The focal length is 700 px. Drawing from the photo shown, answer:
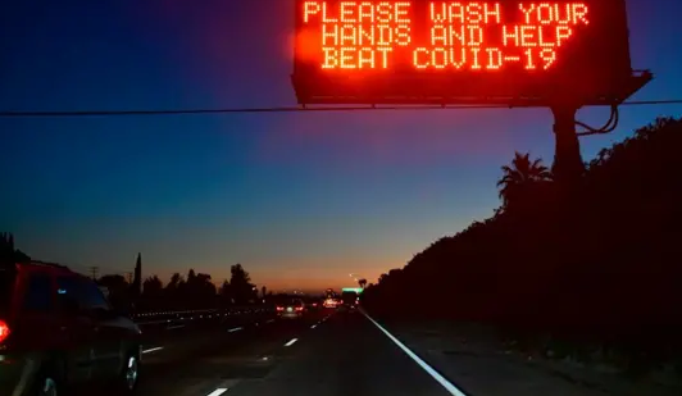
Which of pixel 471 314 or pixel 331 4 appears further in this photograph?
pixel 471 314

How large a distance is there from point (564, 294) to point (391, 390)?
9.46 meters

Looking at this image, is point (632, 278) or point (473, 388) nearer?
point (473, 388)

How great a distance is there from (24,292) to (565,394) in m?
8.33

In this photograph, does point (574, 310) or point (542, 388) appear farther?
point (574, 310)

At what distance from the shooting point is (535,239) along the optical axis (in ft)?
83.9

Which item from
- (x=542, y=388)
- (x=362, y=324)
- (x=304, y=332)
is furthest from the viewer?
(x=362, y=324)

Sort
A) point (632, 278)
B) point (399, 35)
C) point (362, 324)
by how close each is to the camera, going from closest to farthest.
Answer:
point (632, 278)
point (399, 35)
point (362, 324)

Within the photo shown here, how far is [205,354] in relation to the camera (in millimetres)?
20514

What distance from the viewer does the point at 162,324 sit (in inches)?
1636

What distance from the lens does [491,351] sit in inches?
829

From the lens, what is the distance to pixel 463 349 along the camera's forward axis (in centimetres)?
2266

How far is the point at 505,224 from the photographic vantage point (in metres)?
35.9

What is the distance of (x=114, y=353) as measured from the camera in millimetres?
10390

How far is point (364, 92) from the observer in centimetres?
1974

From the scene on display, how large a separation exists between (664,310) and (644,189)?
353cm

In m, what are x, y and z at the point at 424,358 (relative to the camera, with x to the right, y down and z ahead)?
(2.33, 4.45, 19.44)

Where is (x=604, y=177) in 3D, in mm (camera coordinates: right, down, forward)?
(7038, -547, 18803)

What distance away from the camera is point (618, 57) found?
66.9 ft

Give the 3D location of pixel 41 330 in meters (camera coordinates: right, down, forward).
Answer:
(-3.41, 1.50, 7.93)

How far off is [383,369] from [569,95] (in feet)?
33.0

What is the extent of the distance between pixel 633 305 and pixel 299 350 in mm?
10854

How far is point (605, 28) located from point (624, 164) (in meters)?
4.49
